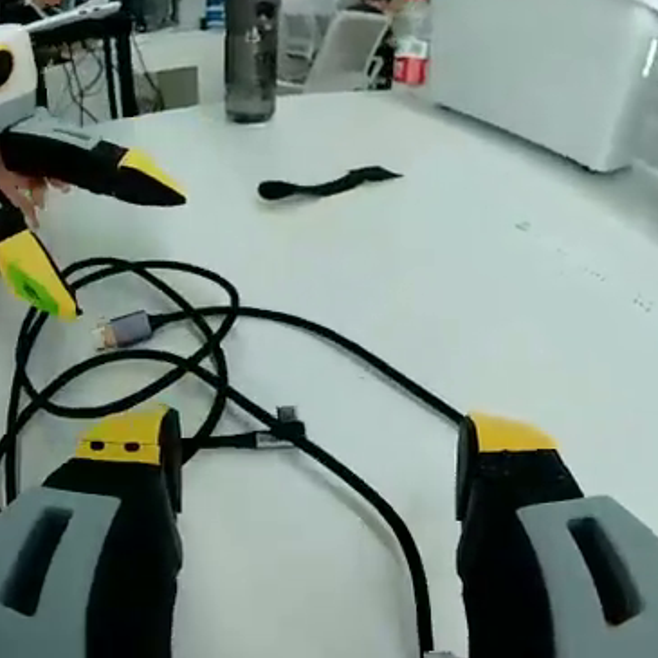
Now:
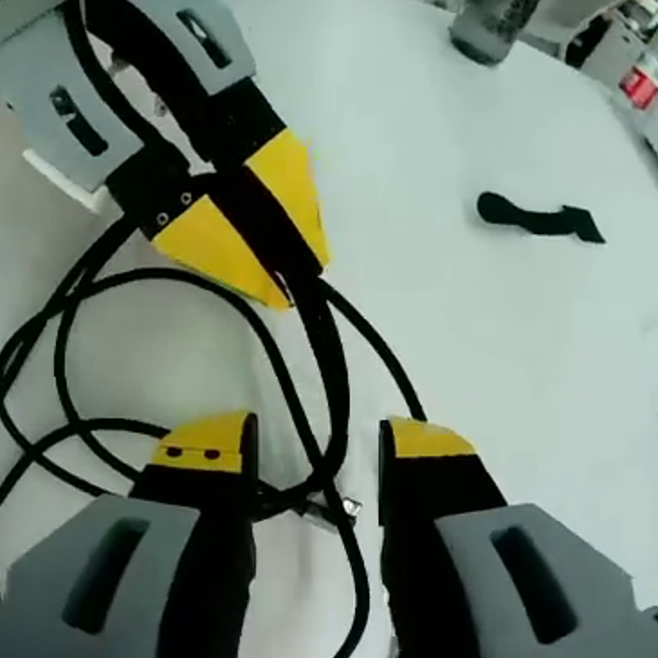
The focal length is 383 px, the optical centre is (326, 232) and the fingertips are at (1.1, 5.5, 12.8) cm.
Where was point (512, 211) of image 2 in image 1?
[296, 189]
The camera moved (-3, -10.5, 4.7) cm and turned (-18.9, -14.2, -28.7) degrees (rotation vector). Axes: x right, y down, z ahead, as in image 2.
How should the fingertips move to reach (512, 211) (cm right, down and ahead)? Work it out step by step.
Same point in image 1: (296, 189)
Lens distortion: significant, but it mostly cancels in the depth
With the camera's turn undone = (296, 189) rotated by (18.9, 14.2, 28.7) degrees = (452, 68)
Disparity in y = 68 - 211 = -143 px
Pixels from centre = 68 - 232 = -164 px
Depth = (focal length * move down - pixels from centre * move ahead) / disparity = (383 * (-10.5) - (-164) * 4.7) / (-143) = (-4021.5 - (-770.8)) / (-143) = -3250.7 / (-143) = 22.7 cm
Right of the camera ≈ 12.1 cm
Down from the camera ≈ -1.4 cm
Offset = (right, down, depth) - fingertips = (12.1, -1.4, 22.7) - (1.1, 5.5, 12.8) = (11.0, -6.9, 9.9) cm
Between the fingers? no
